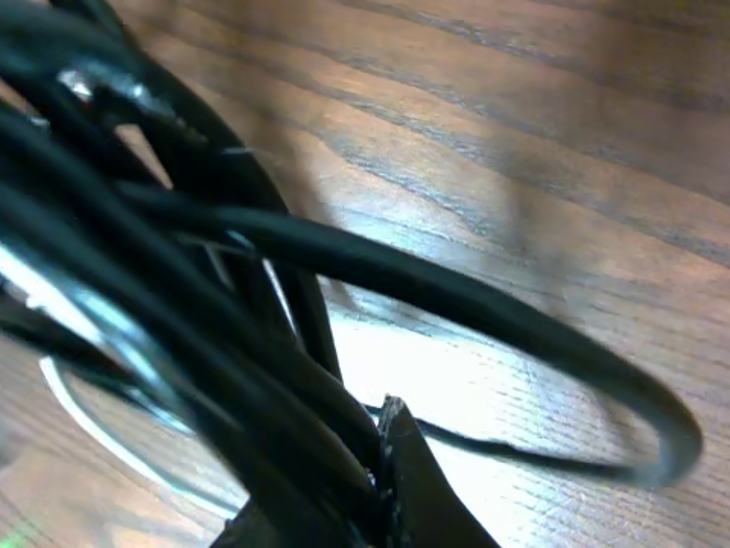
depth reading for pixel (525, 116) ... 0.15 metres
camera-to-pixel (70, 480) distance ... 0.27 metres
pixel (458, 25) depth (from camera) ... 0.14 metres
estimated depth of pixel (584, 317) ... 0.16 metres
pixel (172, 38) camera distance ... 0.17 metres
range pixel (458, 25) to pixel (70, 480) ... 0.29 metres
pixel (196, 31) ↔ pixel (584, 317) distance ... 0.16 metres
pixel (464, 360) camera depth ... 0.17 metres
